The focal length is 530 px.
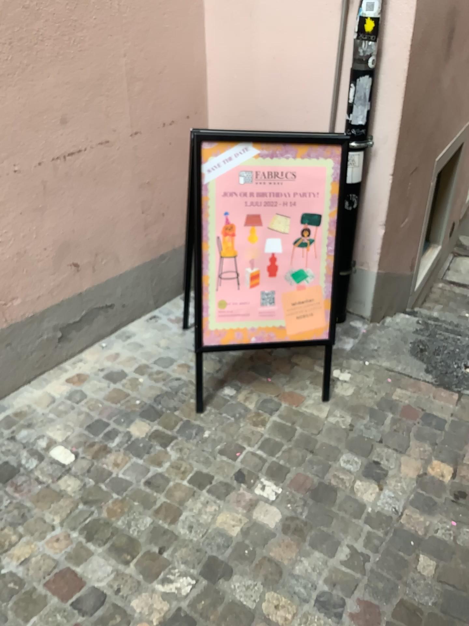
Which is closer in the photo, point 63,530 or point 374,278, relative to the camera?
point 63,530

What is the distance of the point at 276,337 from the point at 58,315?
100cm

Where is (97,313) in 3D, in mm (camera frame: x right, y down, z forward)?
(-683, 34, 2650)

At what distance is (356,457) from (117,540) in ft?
3.16

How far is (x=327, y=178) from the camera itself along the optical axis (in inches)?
85.9

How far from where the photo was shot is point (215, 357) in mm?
2531

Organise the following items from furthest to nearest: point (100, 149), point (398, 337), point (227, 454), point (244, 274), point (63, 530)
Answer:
point (398, 337)
point (100, 149)
point (244, 274)
point (227, 454)
point (63, 530)

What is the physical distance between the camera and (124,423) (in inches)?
85.8

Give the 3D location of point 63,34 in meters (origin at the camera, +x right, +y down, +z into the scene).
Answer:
(-0.65, -1.04, 2.02)

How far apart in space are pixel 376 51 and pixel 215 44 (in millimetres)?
857

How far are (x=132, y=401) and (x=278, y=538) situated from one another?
2.94 ft

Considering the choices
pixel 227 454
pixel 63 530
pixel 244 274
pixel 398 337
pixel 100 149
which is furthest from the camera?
pixel 398 337

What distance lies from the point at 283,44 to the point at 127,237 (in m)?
1.21

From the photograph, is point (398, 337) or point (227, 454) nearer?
point (227, 454)

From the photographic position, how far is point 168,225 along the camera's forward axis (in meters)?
2.94

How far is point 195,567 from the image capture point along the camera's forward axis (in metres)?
1.62

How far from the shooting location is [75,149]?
223 cm

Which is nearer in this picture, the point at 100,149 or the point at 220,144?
the point at 220,144

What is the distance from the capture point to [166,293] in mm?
3125

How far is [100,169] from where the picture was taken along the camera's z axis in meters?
2.38

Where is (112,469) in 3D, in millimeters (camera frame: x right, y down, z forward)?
(-448, 603, 1947)

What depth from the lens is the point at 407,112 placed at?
2529 millimetres

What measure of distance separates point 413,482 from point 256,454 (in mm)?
601
